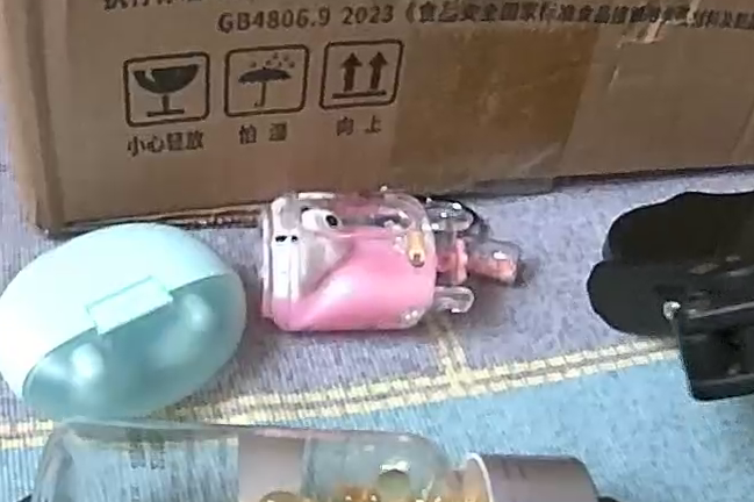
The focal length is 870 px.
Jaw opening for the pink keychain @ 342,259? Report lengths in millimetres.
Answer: 35mm
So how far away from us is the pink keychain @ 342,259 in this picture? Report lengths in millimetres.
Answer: 203mm
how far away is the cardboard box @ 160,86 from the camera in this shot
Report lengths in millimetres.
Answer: 199mm
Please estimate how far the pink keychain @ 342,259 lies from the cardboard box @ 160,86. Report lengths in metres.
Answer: 0.060m
